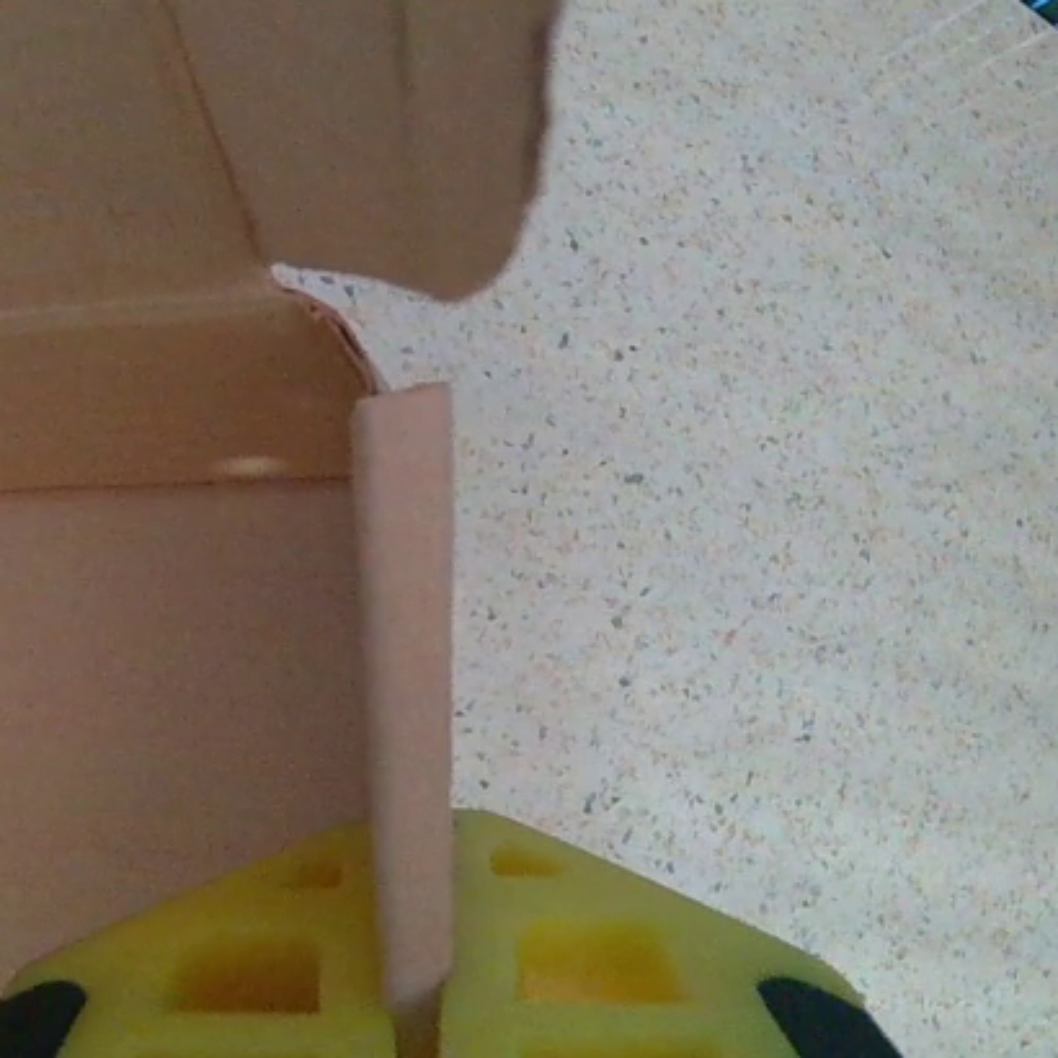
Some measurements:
Based on the photo, the length of the box panel is estimated at 39mm.
